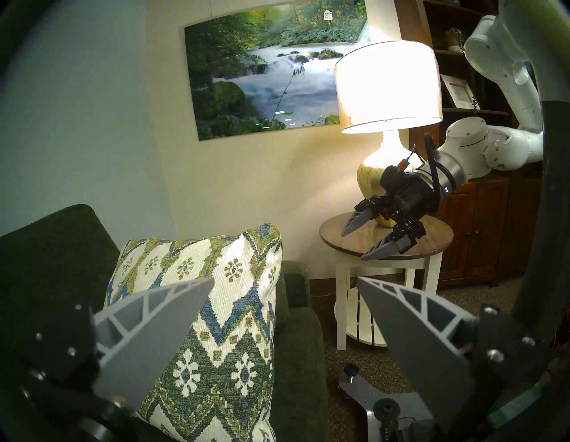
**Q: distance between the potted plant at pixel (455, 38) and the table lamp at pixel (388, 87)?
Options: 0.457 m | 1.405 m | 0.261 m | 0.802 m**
0.802 m

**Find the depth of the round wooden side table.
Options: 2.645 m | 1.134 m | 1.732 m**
1.134 m

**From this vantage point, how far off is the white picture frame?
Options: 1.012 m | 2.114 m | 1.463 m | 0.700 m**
1.012 m

